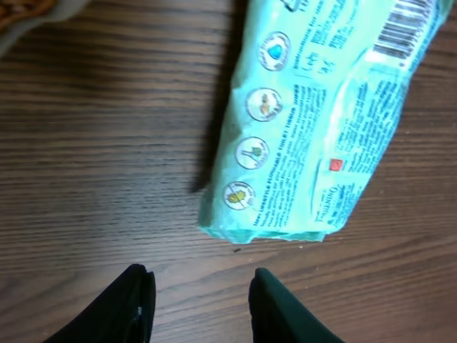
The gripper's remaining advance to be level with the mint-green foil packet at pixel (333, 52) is 5.0 cm.
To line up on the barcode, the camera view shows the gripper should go up.
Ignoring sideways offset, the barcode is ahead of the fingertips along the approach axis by 5.3 cm.
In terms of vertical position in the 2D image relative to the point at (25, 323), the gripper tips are further up.
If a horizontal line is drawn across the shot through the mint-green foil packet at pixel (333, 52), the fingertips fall below it.
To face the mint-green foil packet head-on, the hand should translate 5.0 cm to the right and 6.2 cm up.
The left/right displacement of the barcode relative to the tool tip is 7.5 cm to the right.
